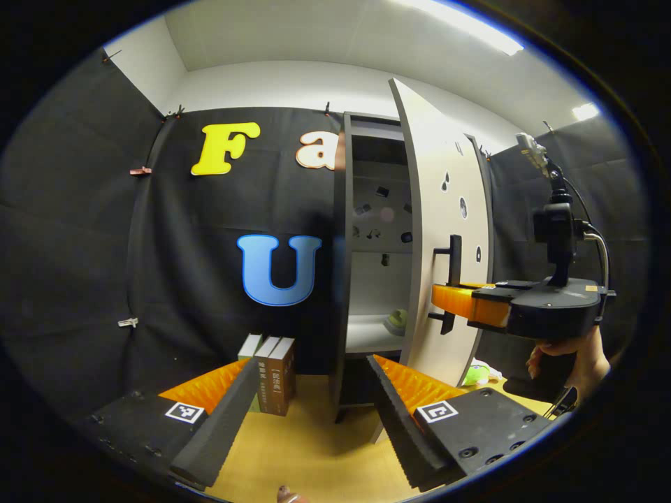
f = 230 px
The difference in camera distance, pixel 223,163 minus pixel 435,390, is 69.6 cm.
The difference in camera distance, pixel 290,147 minus pixel 370,248, is 12.6 cm.
The camera sees pixel 374,304 at a depth of 76.0 cm.
The distance from the camera to pixel 239,318 is 79.6 cm.
The distance between the lens and pixel 266,200 is 84.8 cm.
The distance separating pixel 374,304 and pixel 435,390 is roughly 69.1 cm.
